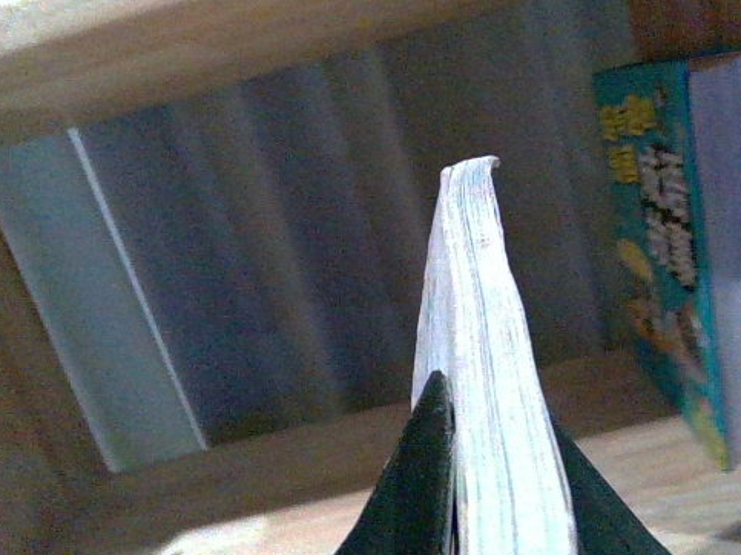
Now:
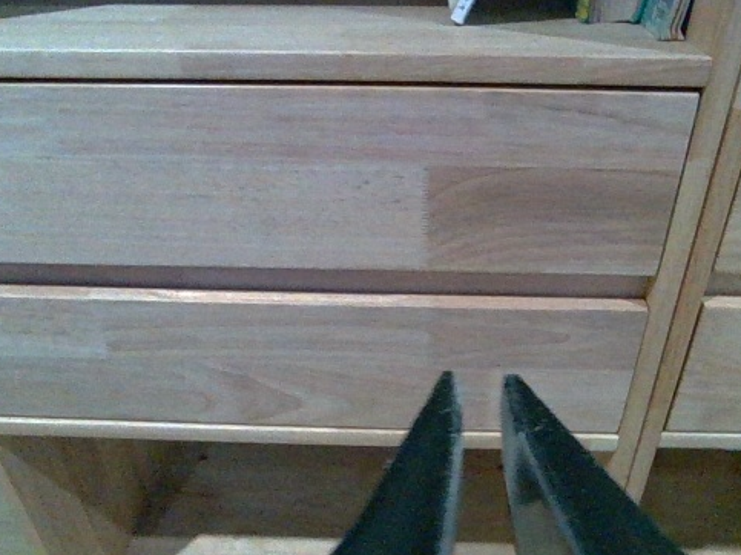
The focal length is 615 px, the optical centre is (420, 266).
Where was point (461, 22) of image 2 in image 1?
hidden
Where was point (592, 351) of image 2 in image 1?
out of view
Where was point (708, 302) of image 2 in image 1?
out of view
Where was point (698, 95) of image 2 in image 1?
out of view
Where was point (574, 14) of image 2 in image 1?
[700, 442]
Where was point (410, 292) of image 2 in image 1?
out of view
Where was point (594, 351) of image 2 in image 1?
out of view
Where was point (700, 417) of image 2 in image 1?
out of view
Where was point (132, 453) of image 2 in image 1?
out of view
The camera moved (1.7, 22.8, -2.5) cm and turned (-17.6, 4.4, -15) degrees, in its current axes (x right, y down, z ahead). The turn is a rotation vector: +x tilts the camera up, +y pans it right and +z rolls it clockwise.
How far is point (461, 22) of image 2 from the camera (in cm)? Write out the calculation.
Same point in image 1: hidden, so can't triangulate
Estimated depth ≈ 43.9 cm
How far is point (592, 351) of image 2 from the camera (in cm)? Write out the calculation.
Same point in image 1: out of view, so can't triangulate
Estimated depth ≈ 47.9 cm
